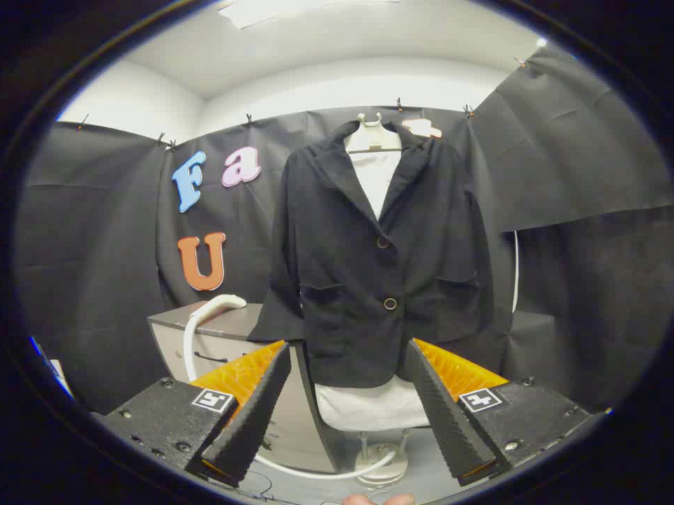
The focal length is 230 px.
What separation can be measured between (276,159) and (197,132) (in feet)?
3.075

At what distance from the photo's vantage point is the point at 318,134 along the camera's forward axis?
0.906m

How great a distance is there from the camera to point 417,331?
363 mm

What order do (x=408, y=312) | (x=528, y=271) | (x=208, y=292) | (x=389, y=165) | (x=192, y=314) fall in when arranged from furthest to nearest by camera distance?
(x=208, y=292) → (x=528, y=271) → (x=192, y=314) → (x=389, y=165) → (x=408, y=312)

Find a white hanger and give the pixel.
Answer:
[373, 137]

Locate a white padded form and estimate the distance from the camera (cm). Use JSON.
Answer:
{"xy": [373, 407], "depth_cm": 33.7}

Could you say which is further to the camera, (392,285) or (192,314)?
(192,314)

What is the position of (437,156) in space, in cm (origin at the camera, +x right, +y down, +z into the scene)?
(21.1, -23.9, 41.1)

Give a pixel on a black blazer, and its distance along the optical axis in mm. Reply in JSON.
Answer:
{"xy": [373, 266], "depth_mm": 390}

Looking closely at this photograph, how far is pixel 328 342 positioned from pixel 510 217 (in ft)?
2.712

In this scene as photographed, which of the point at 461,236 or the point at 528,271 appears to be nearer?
the point at 461,236

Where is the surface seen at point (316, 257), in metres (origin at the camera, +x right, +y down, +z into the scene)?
(-0.036, 0.011, 0.407)

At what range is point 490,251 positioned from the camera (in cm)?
79.3

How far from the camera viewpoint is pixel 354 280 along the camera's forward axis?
1.280 ft

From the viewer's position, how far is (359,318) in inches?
14.89

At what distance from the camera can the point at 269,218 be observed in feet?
2.962

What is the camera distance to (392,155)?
1.432 feet

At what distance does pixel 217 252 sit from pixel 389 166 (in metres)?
0.834

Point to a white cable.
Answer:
(517, 269)

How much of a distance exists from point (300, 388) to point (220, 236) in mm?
793

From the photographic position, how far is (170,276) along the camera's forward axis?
2.957 ft

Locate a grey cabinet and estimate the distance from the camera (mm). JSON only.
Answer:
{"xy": [206, 329], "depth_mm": 428}
